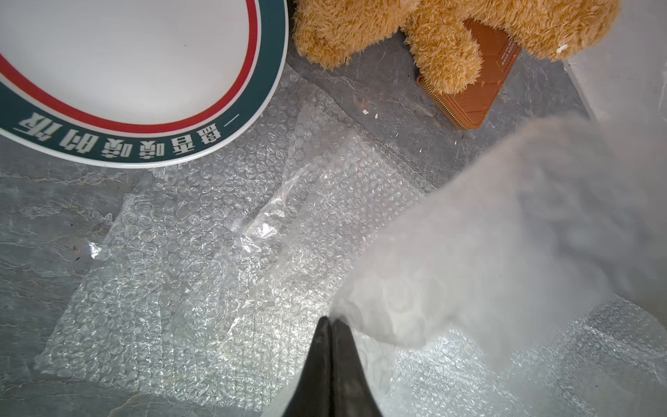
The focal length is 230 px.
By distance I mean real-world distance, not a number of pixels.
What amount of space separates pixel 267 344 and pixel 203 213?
0.141 metres

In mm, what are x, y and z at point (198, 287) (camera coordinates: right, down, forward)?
(-120, 72, 211)

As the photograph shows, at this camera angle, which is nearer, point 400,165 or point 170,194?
point 170,194

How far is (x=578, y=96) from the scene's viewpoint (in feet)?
1.252

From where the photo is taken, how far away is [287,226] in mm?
232

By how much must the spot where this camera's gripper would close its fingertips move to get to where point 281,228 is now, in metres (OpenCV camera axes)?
(-0.050, -0.027, 0.134)

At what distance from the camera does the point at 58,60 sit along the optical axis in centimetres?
14.7

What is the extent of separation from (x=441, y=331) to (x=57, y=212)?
422 mm

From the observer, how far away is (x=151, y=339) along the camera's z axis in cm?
20.3

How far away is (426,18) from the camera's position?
8.00 inches

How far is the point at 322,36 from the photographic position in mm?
199

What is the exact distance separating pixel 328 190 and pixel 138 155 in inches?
6.03

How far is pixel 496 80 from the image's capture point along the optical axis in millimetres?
276

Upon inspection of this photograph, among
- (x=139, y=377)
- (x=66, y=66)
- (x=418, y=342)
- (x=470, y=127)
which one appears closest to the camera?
(x=66, y=66)

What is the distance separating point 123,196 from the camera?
0.184 m

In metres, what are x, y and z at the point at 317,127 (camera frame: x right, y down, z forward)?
(-0.014, -0.069, 0.228)

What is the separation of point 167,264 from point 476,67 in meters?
0.319

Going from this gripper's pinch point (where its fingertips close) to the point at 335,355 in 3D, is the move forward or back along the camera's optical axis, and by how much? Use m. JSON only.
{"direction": "back", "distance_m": 0.024}

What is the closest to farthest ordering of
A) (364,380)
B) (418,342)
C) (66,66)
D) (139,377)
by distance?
(364,380), (66,66), (139,377), (418,342)

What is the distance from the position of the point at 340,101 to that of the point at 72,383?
12.71 inches

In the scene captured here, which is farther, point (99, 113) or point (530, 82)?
point (530, 82)

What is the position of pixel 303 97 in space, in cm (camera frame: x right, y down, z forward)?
(-2.7, -9.4, 22.1)

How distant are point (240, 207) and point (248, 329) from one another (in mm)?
115

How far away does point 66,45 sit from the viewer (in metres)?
0.147

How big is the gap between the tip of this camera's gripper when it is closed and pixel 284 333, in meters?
0.177

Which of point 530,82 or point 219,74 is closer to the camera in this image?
point 219,74

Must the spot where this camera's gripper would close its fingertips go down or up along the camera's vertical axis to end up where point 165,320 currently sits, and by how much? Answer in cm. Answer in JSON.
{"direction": "down", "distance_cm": 4.6}
